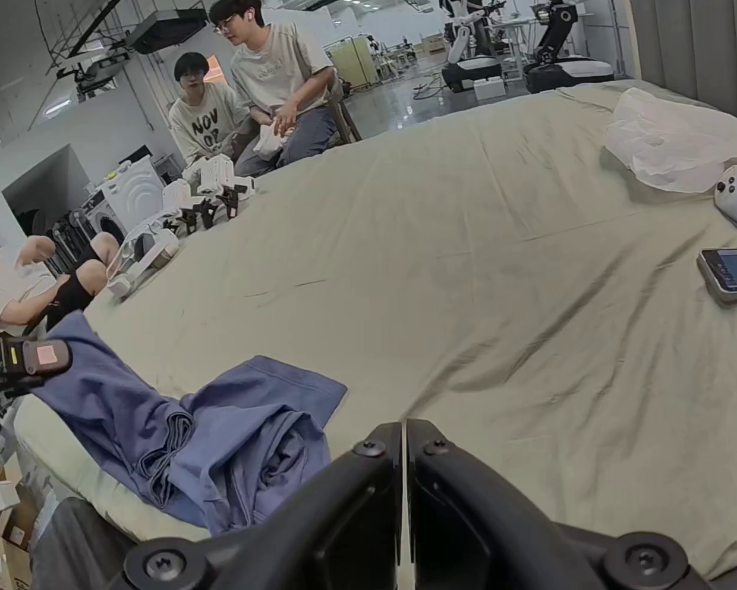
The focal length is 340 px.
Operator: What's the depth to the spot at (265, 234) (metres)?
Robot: 0.69 m from the camera.
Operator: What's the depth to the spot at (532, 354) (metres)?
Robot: 0.26 m from the camera.
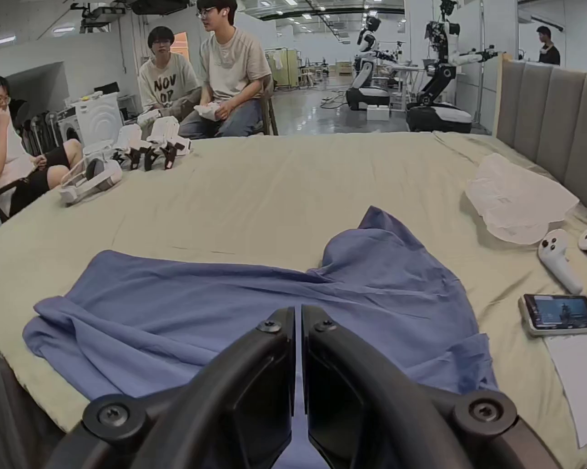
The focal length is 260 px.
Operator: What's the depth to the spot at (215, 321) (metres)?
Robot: 0.33 m from the camera.
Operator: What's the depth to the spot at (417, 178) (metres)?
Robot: 0.61 m from the camera.
